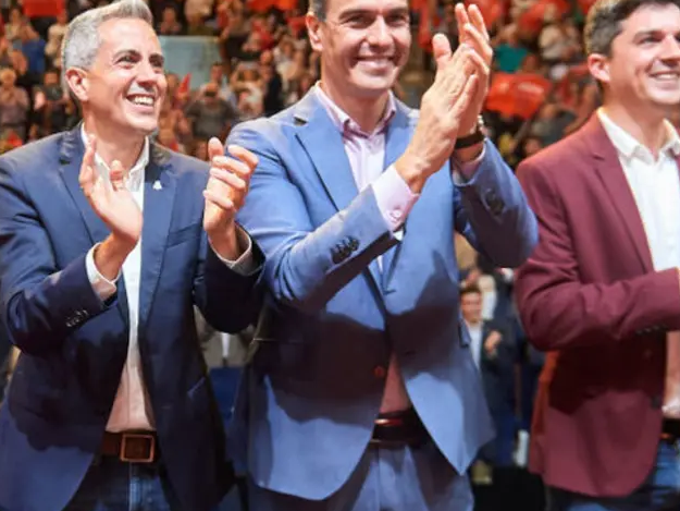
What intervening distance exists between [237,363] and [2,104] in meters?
3.91

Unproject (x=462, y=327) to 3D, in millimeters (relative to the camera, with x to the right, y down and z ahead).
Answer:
(224, 132, 2313)

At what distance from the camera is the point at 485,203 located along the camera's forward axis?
6.95ft

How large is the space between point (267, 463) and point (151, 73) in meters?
0.73

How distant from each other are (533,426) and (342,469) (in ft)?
2.67

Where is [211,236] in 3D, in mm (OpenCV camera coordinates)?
(-214, -31, 2067)

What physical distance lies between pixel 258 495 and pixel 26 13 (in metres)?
8.53

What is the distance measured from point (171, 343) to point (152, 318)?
56 millimetres

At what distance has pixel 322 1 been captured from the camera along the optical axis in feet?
7.34

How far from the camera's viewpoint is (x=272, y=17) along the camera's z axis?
37.2 feet

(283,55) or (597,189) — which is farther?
(283,55)

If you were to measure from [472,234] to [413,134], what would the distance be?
310mm

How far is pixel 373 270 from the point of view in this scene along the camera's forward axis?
7.23ft

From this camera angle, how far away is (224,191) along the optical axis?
2.00 meters

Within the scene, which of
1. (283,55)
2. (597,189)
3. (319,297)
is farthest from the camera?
(283,55)

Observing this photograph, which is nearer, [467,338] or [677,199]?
[467,338]

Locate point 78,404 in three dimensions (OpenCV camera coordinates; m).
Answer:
(-0.46, 0.27, 2.19)

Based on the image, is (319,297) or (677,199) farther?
(677,199)

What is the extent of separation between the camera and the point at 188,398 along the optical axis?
7.32ft

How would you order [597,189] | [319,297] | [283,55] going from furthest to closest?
[283,55] → [597,189] → [319,297]

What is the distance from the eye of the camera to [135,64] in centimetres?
224

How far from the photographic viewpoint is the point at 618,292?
251 cm

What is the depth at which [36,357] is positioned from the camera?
2231 mm
